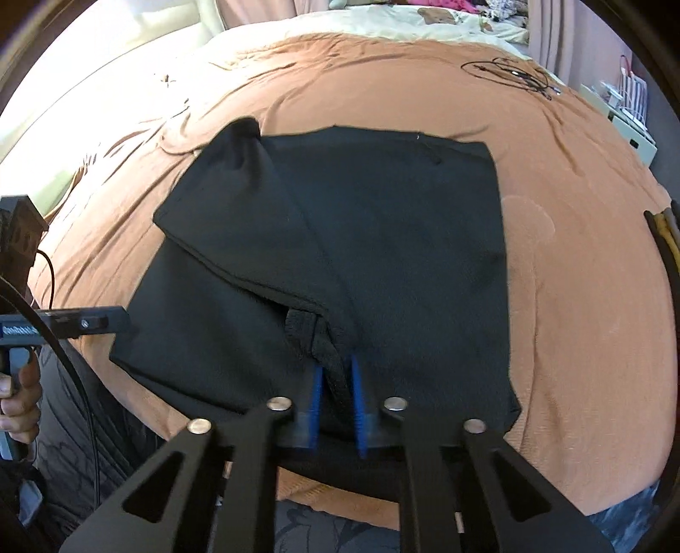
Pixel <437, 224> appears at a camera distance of 191 millimeters.
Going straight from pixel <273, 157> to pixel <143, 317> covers 210 millimeters.
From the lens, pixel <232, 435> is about 67 millimeters away.
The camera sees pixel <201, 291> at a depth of 196 millimeters.
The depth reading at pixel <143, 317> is 195 millimeters.
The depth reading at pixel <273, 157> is 257 millimeters.
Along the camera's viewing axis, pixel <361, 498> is 125 millimeters out.
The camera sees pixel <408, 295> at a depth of 167 millimeters.
